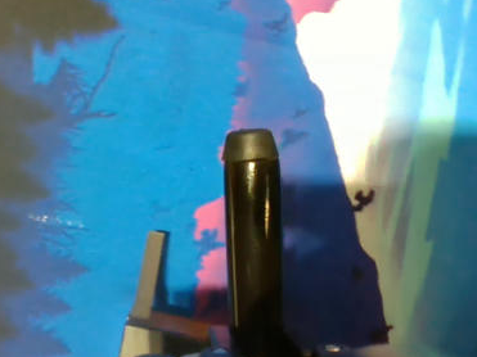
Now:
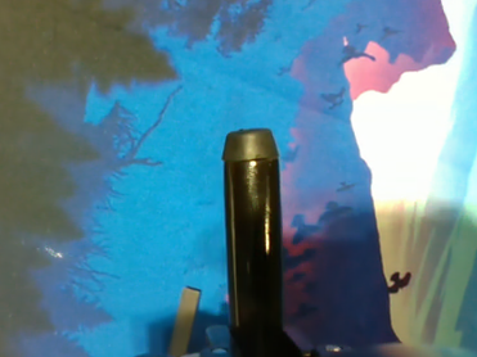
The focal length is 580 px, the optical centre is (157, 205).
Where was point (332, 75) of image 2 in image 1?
[273, 1]
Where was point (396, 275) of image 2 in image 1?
[360, 194]
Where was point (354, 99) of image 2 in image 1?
[297, 23]
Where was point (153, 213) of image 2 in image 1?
[113, 164]
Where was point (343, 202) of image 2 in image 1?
[299, 128]
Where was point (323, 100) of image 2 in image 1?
[267, 29]
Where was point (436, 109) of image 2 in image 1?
[384, 23]
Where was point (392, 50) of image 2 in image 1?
out of view
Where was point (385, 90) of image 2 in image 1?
[327, 10]
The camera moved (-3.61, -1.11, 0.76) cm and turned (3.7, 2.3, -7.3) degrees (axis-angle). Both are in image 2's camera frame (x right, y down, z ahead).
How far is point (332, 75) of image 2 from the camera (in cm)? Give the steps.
Match in image 1: (273, 1)
Lens distortion: small
Corrected for the turn = (273, 1) rotated by (-3.7, -2.3, 7.3) degrees = (269, 58)
Disparity in x = 269 − 332 = -63 px
Pixels from centre = 269 − 157 = 112 px
Depth = (focal length × move right − pixels from centre × move ahead) ÷ disparity = (580 × (-3.61) − 112 × 0.76) ÷ (-63) = (-2093.8 − 85.12) ÷ (-63) = -2178.92 ÷ (-63) = 34.6 cm
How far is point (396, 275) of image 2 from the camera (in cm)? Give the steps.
Match in image 1: (360, 194)
Lens distortion: small
Corrected for the turn = (360, 194) rotated by (-3.7, -2.3, 7.3) degrees = (332, 255)
Disparity in x = 332 − 396 = -64 px
Pixels from centre = 332 − 157 = 175 px
Depth = (focal length × move right − pixels from centre × move ahead) ÷ disparity = (580 × (-3.61) − 175 × 0.76) ÷ (-64) = (-2093.8 − 133) ÷ (-64) = -2226.8 ÷ (-64) = 34.8 cm
